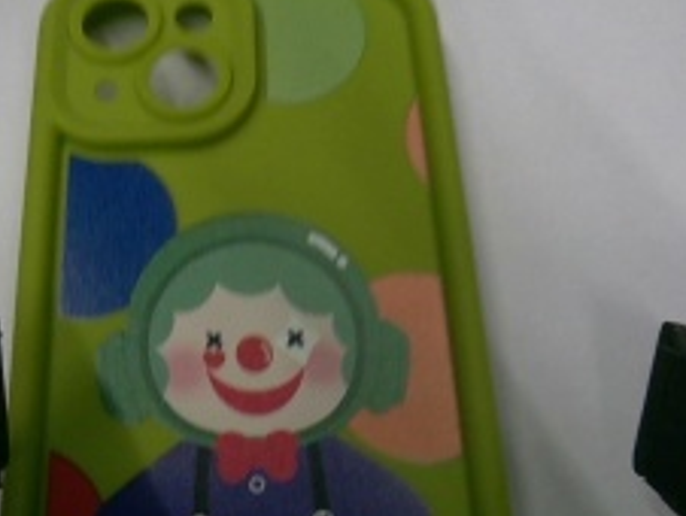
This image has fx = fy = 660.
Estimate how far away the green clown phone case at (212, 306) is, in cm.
10.8
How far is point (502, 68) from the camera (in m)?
0.13
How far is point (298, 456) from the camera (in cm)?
10.1
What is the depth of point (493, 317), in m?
0.12
